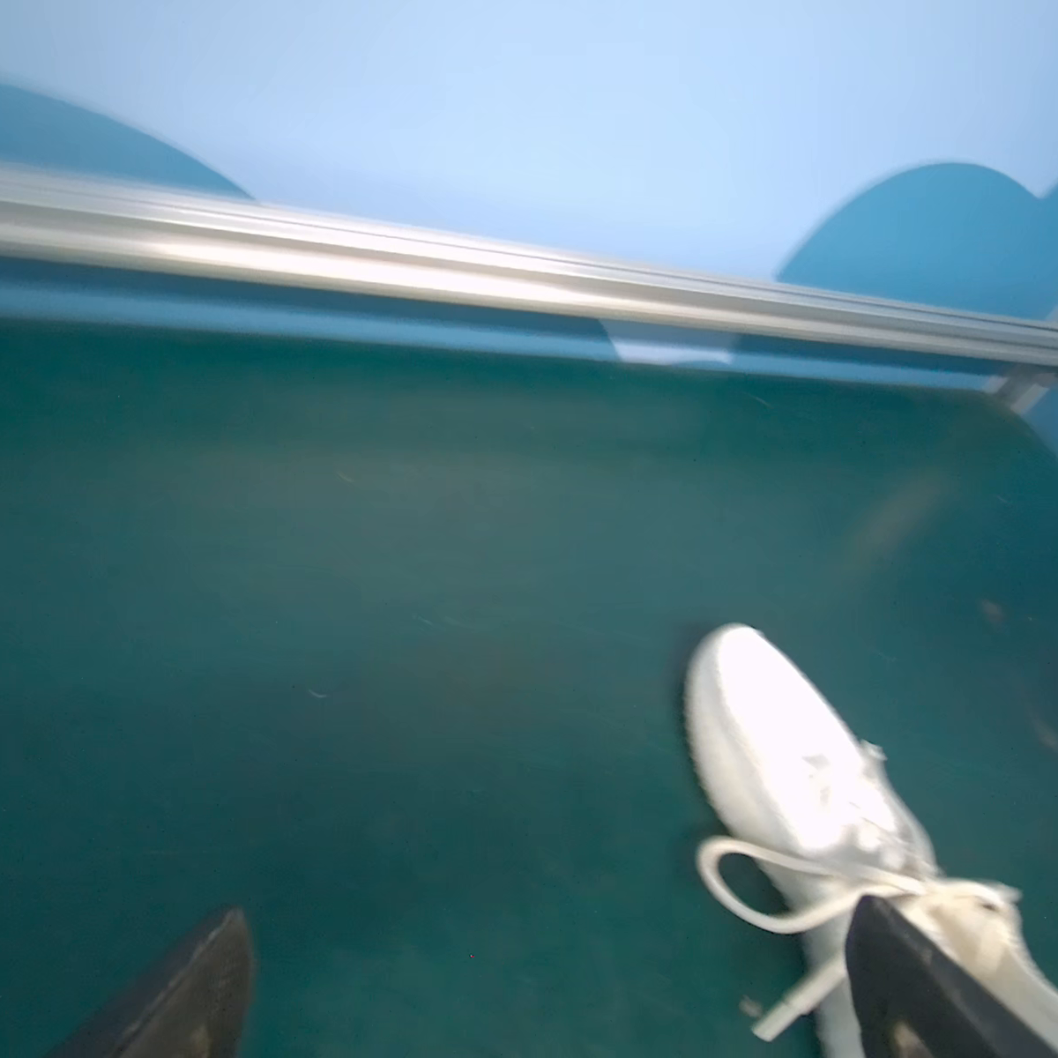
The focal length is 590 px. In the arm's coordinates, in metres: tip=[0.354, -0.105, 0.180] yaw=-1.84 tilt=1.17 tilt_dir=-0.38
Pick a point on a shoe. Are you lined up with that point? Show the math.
Shoe: at (815, 813)
Where the gripper would land if lowered vertically: (423, 1020)
Error right in the image ≈ 0.164 m
Error up in the image ≈ 0.071 m
Image right, in the arm's axes = (cos(yaw), sin(yaw)) = (cos(-1.84), sin(-1.84)) = (-0.266, -0.964)
Image up, in the arm's axes = (-sin(yaw), cos(yaw)) = (0.964, -0.266)
Move = error right * image right + error up * image up = 0.164 * (-0.266, -0.964) + 0.071 * (0.964, -0.266) = (0.025, -0.177) m
Goal = tip + move = (0.354, -0.105) + (0.025, -0.177) = (0.379, -0.282) m
Length of the move = sqrt(0.025^2 + (-0.177)^2) = 0.179 m
Lined up (within 0.02 m)? 0.179 >= 0.02, so no
